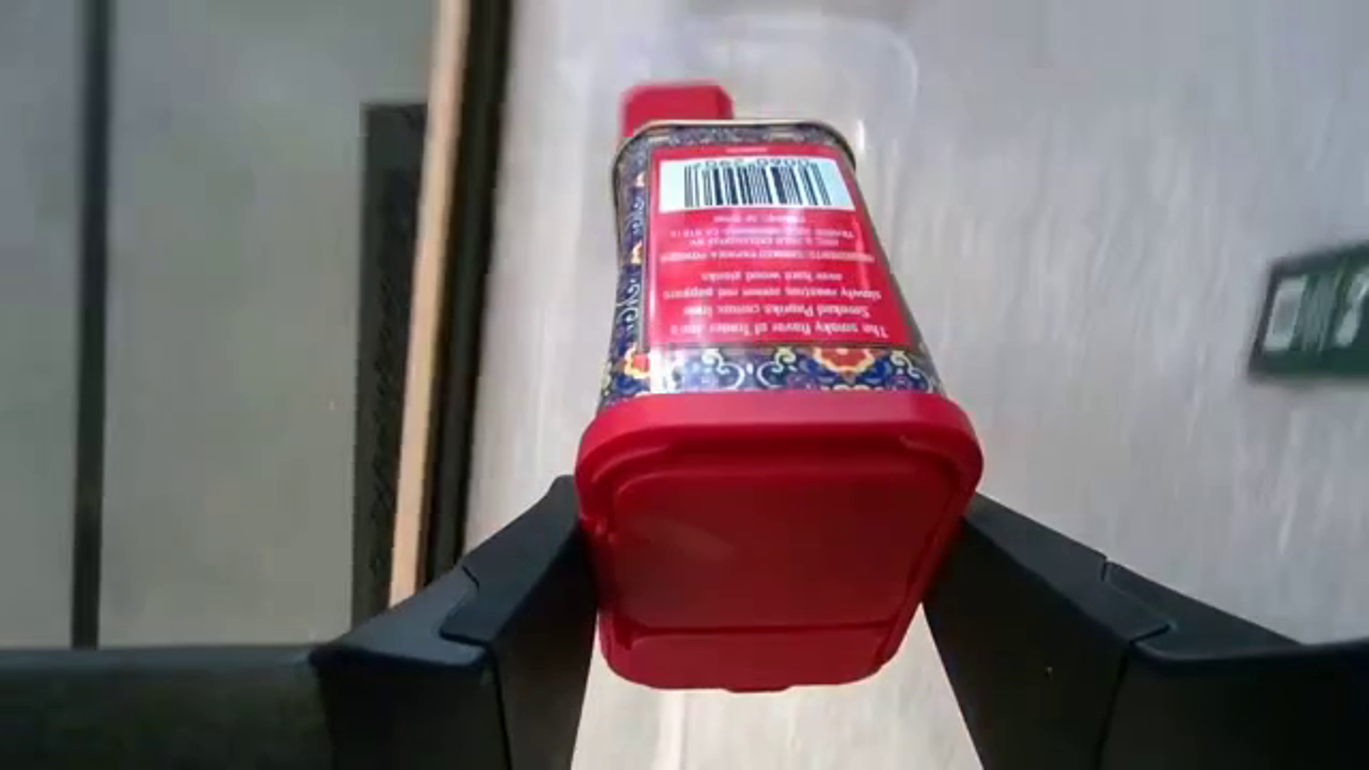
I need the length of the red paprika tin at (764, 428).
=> 9.1 cm
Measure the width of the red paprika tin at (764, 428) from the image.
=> 3.9 cm
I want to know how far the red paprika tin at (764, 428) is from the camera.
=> 6.9 cm
